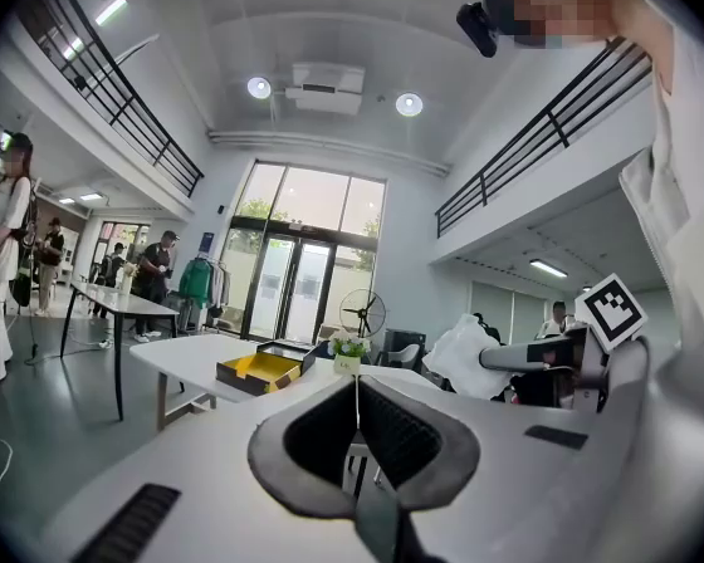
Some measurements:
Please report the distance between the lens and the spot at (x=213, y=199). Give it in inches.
145.3 inches.
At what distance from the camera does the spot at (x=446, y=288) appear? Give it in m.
3.899 meters.
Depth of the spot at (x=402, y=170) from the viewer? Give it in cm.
432.3 centimeters.
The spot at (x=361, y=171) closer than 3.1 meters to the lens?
No.
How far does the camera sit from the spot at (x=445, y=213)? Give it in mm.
3789 millimeters.
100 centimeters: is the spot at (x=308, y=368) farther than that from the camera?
No.
